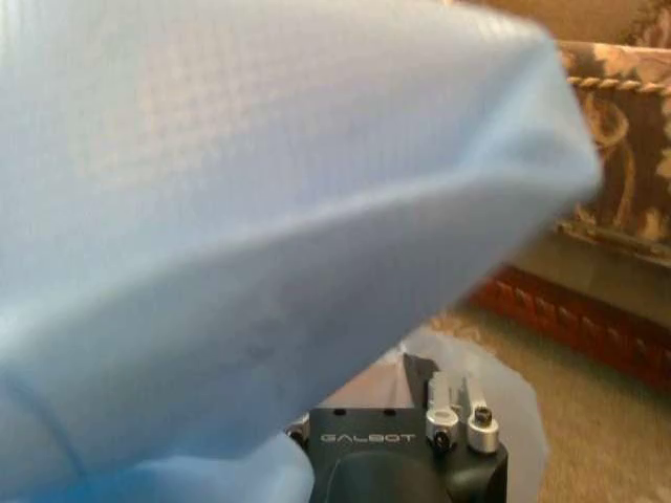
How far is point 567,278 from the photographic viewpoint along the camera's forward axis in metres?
0.644

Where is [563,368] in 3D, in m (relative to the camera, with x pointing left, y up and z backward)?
(-0.489, -0.181, -0.737)

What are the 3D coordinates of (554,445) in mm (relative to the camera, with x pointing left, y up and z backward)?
(-380, -250, -597)

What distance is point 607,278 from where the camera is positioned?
60.7 cm

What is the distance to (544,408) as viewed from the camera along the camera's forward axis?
658mm

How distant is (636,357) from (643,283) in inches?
4.11

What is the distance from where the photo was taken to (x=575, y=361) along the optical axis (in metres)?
0.752

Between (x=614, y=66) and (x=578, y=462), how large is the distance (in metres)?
0.482

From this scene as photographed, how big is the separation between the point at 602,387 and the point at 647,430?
0.282 feet

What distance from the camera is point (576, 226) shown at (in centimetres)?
53.9

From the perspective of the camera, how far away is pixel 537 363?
74.6 cm

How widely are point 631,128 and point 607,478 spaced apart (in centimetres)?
42.1

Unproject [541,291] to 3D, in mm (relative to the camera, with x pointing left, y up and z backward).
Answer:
(-400, -51, -670)

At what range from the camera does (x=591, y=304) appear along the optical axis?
63.3 cm

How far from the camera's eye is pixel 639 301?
59.5 cm

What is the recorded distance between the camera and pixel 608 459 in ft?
1.917

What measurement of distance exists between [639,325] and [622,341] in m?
0.033
